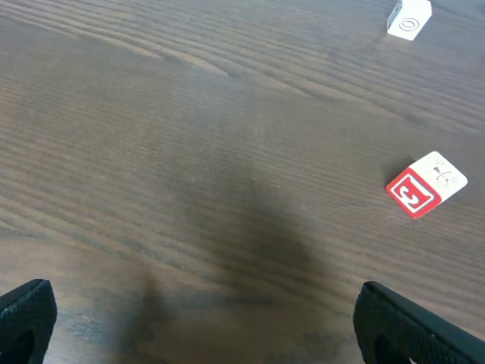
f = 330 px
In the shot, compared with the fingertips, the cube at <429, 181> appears higher.
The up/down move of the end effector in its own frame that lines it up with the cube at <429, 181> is 2 cm down.
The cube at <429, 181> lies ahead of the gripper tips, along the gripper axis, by 12 cm.
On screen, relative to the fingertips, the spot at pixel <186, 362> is lower.
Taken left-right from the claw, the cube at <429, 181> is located 15 cm to the right.
